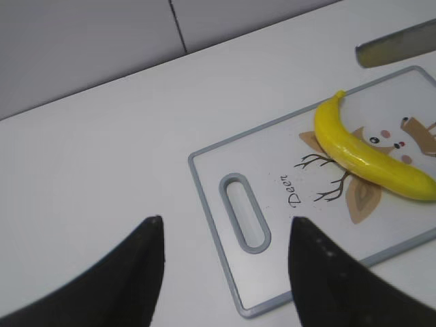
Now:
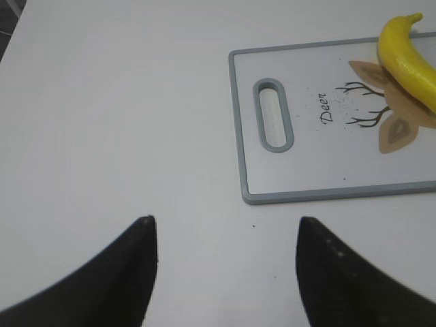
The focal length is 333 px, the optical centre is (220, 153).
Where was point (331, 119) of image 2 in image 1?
[299, 200]
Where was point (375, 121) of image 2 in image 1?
[339, 191]
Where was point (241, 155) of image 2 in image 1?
[226, 265]
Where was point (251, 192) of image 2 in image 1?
[245, 307]
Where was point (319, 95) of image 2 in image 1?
[281, 178]
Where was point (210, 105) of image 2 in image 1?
[183, 217]
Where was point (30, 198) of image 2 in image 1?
out of view
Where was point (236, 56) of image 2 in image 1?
[195, 159]
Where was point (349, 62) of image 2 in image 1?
[299, 135]
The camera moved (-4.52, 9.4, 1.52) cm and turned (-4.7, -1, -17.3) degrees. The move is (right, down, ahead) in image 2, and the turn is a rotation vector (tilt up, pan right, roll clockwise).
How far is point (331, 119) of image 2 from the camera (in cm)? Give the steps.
Match in image 1: (299, 200)
Lens distortion: small
Without the rotation = (299, 200) rotated by (4.7, 1, 17.3) degrees = (291, 195)
Disparity in y = 195 - 119 = 76 px
Pixels from centre = 195 - 153 = 42 px
Depth = (focal length * move down - pixels from centre * move ahead) / disparity = (333 * 9.4 - 42 * 1.52) / 76 = (3130.2 - 63.84) / 76 = 3066.36 / 76 = 40.3 cm
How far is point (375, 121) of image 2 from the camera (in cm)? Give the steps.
Match in image 1: (339, 191)
Lens distortion: small
Without the rotation = (339, 191) rotated by (4.7, 1, 17.3) degrees = (332, 198)
Disparity in y = 198 - 121 = 77 px
Pixels from centre = 198 - 153 = 45 px
Depth = (focal length * move down - pixels from centre * move ahead) / disparity = (333 * 9.4 - 45 * 1.52) / 77 = (3130.2 - 68.4) / 77 = 3061.8 / 77 = 39.8 cm
